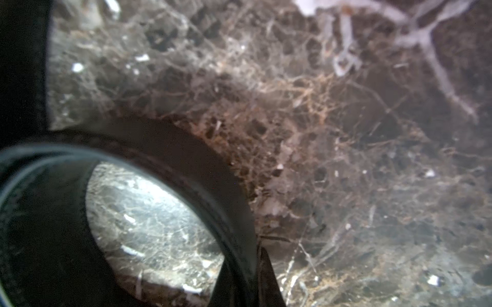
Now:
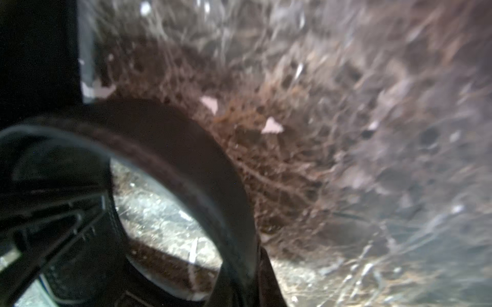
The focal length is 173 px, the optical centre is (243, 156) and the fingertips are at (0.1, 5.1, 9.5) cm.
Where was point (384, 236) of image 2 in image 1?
[303, 251]
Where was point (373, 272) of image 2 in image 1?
[299, 282]
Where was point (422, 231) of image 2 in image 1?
[328, 245]
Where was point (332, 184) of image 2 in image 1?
[256, 213]
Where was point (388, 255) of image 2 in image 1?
[308, 267]
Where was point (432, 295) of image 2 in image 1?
[345, 295]
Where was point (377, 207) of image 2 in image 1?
[293, 229]
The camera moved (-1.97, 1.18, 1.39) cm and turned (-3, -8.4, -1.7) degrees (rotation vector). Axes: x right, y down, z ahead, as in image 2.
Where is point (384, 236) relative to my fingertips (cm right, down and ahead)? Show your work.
In image 1: (303, 251)
Lens distortion: small
Corrected for the turn = (303, 251) rotated by (3, 8.4, 1.7) degrees = (328, 247)
Disparity in x = 328 - 384 = -56 px
Pixels from centre = 328 - 243 = 85 px
Depth = (focal length * move right - pixels from centre * move ahead) / disparity = (173 * (-1.97) - 85 * 1.39) / (-56) = (-340.81 - 118.15) / (-56) = -458.96 / (-56) = 8.2 cm
Right of the camera: about 6.7 cm
Down from the camera: about 3.5 cm
Offset = (right, down, depth) - fingertips = (6.7, 3.5, 8.2) - (0.1, 5.1, 9.5) = (6.6, -1.6, -1.3) cm
Between the fingers? no
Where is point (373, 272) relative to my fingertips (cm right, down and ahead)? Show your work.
In image 1: (299, 282)
Lens distortion: small
Corrected for the turn = (299, 282) rotated by (3, 8.4, 1.7) degrees = (322, 277)
Disparity in x = 322 - 373 = -51 px
Pixels from centre = 322 - 243 = 79 px
Depth = (focal length * move right - pixels from centre * move ahead) / disparity = (173 * (-1.97) - 79 * 1.39) / (-51) = (-340.81 - 109.81) / (-51) = -450.62 / (-51) = 8.8 cm
Right of the camera: about 6.7 cm
Down from the camera: about 5.5 cm
Offset = (right, down, depth) - fingertips = (6.7, 5.5, 8.8) - (0.1, 5.1, 9.5) = (6.6, 0.4, -0.7) cm
Between the fingers? no
